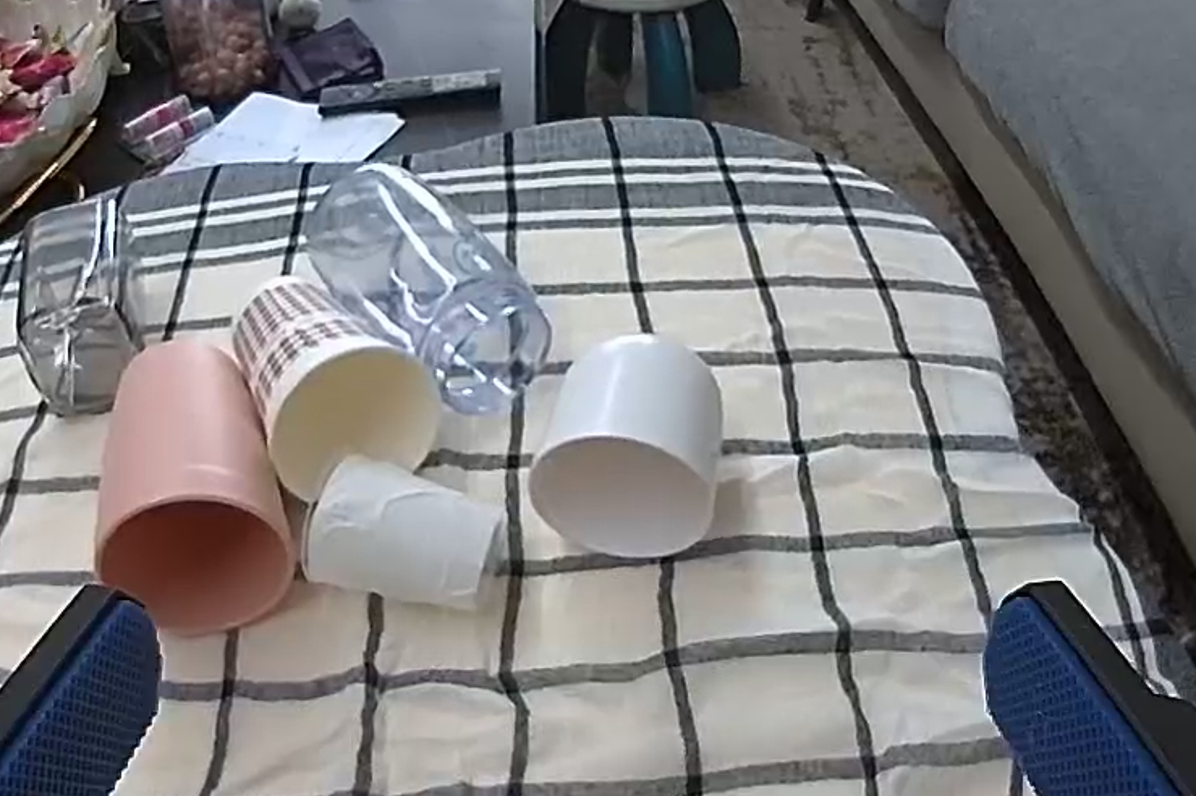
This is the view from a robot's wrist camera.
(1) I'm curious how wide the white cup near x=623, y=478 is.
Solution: Probably around 2.3 inches.
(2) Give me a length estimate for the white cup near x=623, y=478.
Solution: It comes to about 3.3 inches.
